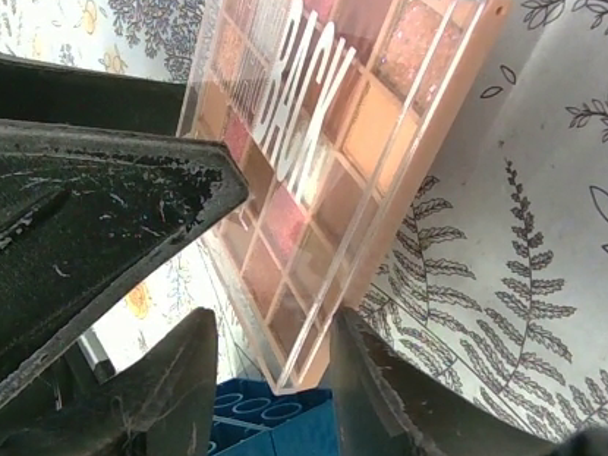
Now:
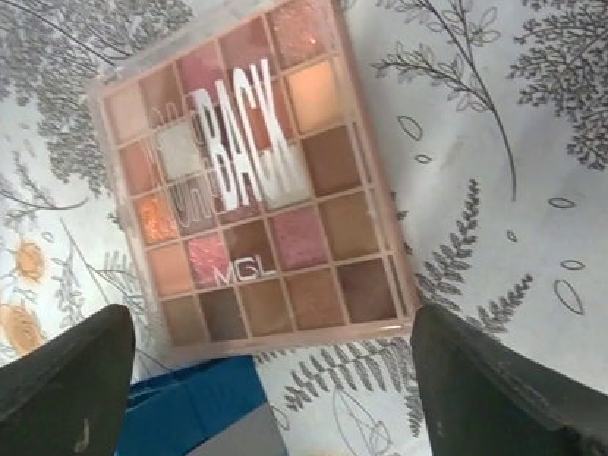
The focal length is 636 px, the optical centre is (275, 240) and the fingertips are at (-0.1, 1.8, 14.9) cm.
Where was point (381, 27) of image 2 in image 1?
[588, 59]
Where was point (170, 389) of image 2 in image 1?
[259, 434]
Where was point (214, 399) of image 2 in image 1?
[295, 454]
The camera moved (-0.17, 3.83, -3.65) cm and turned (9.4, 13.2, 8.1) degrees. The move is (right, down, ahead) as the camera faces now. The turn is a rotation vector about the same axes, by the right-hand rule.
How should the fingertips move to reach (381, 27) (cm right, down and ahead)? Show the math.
Match in image 1: (588, 59)
Lens distortion: small
Without the rotation = (588, 59) rotated by (-9.4, -13.2, -8.1) degrees = (397, 149)
Parallax in y = 149 - 27 = 122 px
Pixels from centre = 149 - 240 = -91 px
Depth = (focal length * move down - pixels from centre * move ahead) / parallax = (636 * 3.83 - (-91) * (-3.65)) / 122 = (2435.88 - 332.15) / 122 = 2103.73 / 122 = 17.2 cm
Right of the camera = (x - centre x) * depth / focal length = (381 - 275) * 17.2 / 636 = 2.9 cm
Down from the camera = (y - centre y) * depth / focal length = (27 - 240) * 17.2 / 636 = -5.8 cm
From the fingertips = (right, down, depth) - fingertips = (2.9, -5.8, 17.2) - (-0.1, 1.8, 14.9) = (3.0, -7.6, 2.3) cm
Is that point where the fingertips would close? no
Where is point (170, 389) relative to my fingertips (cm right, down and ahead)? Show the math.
Match in image 1: (259, 434)
Lens distortion: small
Without the rotation = (259, 434) rotated by (-9.4, -13.2, -8.1) degrees = (141, 574)
Parallax in y = 574 - 389 = 185 px
Pixels from centre = 574 - 240 = 334 px
Depth = (focal length * move down - pixels from centre * move ahead) / parallax = (636 * 3.83 - 334 * (-3.65)) / 185 = (2435.88 - (-1219.1)) / 185 = 3654.98 / 185 = 19.8 cm
Right of the camera = (x - centre x) * depth / focal length = (170 - 275) * 19.8 / 636 = -3.3 cm
Down from the camera = (y - centre y) * depth / focal length = (389 - 240) * 19.8 / 636 = 4.6 cm
From the fingertips = (right, down, depth) - fingertips = (-3.3, 4.6, 19.8) - (-0.1, 1.8, 14.9) = (-3.2, 2.8, 4.9) cm
Is that point where the fingertips would close? no
